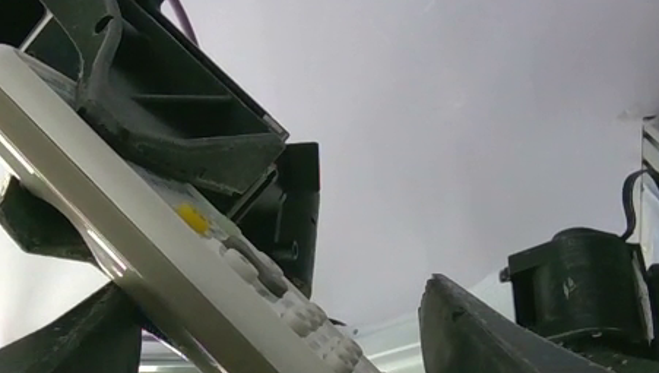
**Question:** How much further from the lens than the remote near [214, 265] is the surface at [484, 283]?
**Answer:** 65.2 cm

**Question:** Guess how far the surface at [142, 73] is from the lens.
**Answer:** 20.5 cm

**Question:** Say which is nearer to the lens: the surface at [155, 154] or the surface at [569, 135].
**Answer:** the surface at [155, 154]

